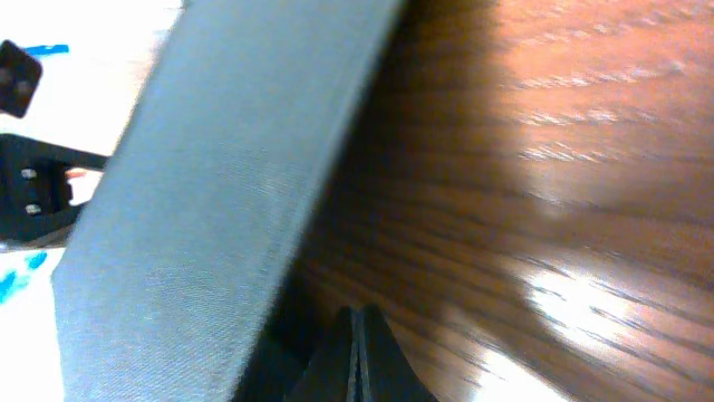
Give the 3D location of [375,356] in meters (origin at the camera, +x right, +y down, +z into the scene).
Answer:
(0.004, 0.029, 0.068)

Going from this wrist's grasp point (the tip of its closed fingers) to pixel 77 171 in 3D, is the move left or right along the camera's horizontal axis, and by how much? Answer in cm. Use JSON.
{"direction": "left", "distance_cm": 17.6}

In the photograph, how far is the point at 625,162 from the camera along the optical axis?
0.213ft

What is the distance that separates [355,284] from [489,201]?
59 millimetres

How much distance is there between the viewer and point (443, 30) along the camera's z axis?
0.090m

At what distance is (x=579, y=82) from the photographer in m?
0.069

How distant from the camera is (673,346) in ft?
0.205

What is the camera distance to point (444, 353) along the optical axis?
3.93 inches

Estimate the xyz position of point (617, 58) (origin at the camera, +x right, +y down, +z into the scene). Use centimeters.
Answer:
(4.7, -2.5, 6.4)

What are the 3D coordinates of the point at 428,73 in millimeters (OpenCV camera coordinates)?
(20, -33, 94)

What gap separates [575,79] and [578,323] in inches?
1.92

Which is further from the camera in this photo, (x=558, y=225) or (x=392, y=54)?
(x=392, y=54)

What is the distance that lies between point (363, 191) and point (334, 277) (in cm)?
3.7

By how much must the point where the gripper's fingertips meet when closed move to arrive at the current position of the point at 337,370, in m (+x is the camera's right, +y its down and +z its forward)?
(-0.003, -0.004, -0.031)

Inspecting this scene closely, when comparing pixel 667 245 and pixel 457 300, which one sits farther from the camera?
pixel 457 300

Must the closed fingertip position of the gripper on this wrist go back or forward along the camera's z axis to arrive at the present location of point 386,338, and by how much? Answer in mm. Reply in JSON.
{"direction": "back", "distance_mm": 18}

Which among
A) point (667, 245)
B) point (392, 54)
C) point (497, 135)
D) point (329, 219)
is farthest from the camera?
point (329, 219)

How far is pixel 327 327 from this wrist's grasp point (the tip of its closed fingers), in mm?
50

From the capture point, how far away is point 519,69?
0.077 metres

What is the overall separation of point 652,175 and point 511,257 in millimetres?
31

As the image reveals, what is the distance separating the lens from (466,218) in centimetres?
9.0

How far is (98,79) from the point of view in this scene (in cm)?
49.6

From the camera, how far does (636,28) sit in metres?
0.062

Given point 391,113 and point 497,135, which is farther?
point 391,113

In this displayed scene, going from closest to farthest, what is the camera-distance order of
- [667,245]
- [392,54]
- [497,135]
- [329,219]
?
[667,245] → [497,135] → [392,54] → [329,219]

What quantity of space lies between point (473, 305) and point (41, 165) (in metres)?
0.259

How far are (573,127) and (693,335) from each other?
0.133 feet
